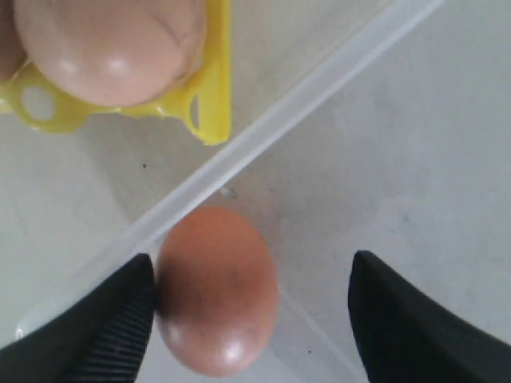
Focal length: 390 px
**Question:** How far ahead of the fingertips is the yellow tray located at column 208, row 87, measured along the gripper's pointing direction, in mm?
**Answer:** About 8 millimeters

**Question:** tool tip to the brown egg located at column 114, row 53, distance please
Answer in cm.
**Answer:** About 7.4 centimeters

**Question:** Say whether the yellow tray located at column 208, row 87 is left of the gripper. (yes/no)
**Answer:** Yes

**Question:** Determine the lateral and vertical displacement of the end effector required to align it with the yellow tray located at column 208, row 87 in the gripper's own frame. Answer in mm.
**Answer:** 12 millimeters left, 57 millimeters up

